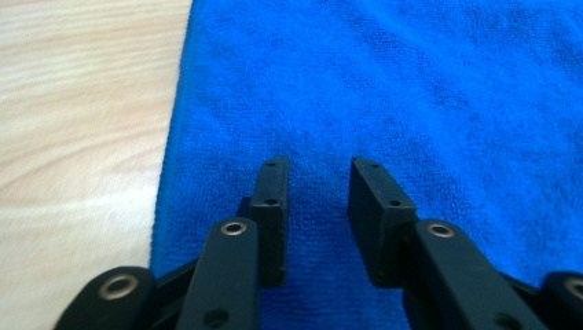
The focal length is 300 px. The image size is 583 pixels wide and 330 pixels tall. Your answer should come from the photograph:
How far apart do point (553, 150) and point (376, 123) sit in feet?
0.307

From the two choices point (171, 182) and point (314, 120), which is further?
point (314, 120)

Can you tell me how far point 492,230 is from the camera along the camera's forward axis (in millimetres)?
130

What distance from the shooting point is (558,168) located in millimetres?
149

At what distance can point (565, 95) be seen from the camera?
6.92 inches

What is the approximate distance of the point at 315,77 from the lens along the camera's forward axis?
0.582 ft

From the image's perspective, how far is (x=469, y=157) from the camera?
159mm

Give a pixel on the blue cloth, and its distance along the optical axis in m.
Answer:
(413, 83), 0.180 m

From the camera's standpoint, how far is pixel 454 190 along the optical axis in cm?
14.3

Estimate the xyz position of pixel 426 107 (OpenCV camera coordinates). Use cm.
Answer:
(7.9, -3.3, 17.4)

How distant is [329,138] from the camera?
0.535ft

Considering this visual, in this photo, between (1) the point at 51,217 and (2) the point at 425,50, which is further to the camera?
(2) the point at 425,50

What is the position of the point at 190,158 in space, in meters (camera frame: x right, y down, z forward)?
(-0.046, -0.003, 0.136)

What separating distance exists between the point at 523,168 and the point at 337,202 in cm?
9.8

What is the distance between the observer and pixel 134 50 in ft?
0.591

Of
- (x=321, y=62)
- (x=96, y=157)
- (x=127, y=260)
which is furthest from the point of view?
(x=321, y=62)

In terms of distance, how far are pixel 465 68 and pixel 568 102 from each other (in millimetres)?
60
